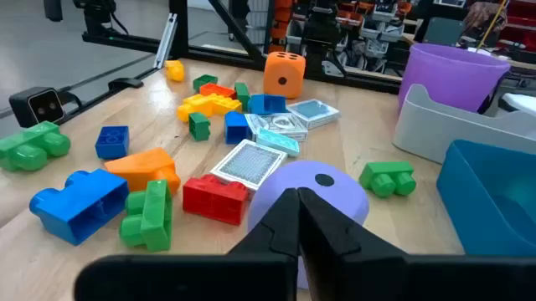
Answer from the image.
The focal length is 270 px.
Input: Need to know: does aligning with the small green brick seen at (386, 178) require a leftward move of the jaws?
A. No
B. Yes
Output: A
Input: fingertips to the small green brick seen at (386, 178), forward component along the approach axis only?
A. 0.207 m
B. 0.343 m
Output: A
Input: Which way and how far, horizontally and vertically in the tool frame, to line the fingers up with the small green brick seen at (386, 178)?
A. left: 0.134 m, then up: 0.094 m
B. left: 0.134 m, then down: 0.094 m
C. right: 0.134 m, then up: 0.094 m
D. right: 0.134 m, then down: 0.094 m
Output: D
